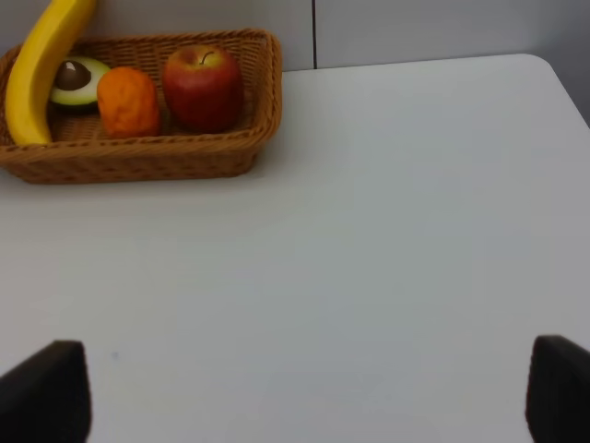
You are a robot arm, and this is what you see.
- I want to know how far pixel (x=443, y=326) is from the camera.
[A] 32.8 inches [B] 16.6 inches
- B
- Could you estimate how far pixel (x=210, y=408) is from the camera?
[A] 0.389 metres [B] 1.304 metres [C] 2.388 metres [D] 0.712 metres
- A
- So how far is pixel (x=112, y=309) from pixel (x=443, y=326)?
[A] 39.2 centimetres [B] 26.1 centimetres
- B
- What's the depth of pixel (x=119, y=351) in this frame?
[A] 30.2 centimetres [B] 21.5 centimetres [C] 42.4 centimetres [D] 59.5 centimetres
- C
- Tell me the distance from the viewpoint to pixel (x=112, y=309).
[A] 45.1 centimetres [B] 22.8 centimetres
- A
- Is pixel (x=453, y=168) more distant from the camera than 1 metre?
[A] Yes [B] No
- B
